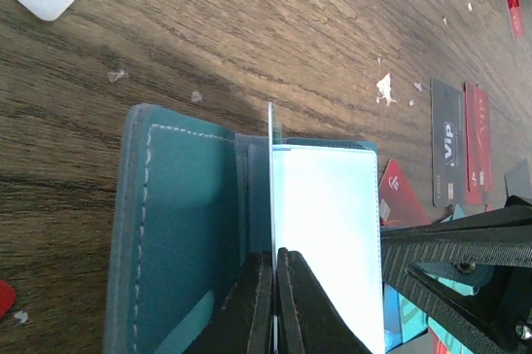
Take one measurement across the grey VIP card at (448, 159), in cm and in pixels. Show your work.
Real span ≈ 8.4 cm
Endpoints: (447, 84), (449, 203)
Span in pixels = √((449 - 447)² + (203 - 84)²) = 119 px
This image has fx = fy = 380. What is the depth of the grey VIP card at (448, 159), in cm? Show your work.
Distance = focal length · real span / span in pixels = 380 · 8.4 / 119 = 26.8 cm
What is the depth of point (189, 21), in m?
0.123
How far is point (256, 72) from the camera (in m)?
0.142
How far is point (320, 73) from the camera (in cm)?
17.0
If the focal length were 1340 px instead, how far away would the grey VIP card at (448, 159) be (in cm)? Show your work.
Distance = focal length · real span / span in pixels = 1340 · 8.4 / 119 = 94.6 cm
